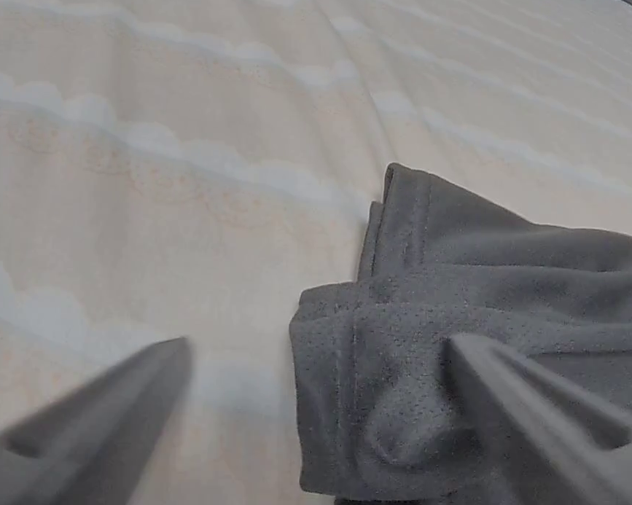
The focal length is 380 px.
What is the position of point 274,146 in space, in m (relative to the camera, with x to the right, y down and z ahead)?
(-0.018, -0.044, 0.153)

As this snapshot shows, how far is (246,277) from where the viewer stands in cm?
12.2

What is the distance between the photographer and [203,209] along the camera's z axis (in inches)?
5.13

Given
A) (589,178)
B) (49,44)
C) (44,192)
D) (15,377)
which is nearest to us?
(15,377)

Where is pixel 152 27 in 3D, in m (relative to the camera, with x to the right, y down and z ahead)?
(-0.092, -0.120, 0.174)

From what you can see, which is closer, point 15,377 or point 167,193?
point 15,377

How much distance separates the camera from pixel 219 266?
0.400ft

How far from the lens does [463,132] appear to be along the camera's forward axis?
19.4cm

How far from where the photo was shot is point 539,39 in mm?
328

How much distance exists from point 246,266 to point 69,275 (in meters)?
0.06

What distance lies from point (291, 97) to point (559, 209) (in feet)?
0.50

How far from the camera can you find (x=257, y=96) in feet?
0.54

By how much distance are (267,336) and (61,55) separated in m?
0.16

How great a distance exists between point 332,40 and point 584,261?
0.18m

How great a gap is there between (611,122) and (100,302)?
0.38 meters

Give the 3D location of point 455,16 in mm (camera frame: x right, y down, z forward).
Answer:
(133, -213, 293)

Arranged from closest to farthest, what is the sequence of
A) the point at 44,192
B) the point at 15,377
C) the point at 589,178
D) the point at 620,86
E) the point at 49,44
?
the point at 15,377 < the point at 44,192 < the point at 49,44 < the point at 589,178 < the point at 620,86

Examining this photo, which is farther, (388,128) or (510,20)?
(510,20)

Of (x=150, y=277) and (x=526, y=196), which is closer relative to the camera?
(x=150, y=277)

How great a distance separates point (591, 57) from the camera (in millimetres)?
355

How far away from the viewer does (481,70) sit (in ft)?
0.80

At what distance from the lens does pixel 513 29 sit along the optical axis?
32.2cm

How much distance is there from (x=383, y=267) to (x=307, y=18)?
0.17 metres
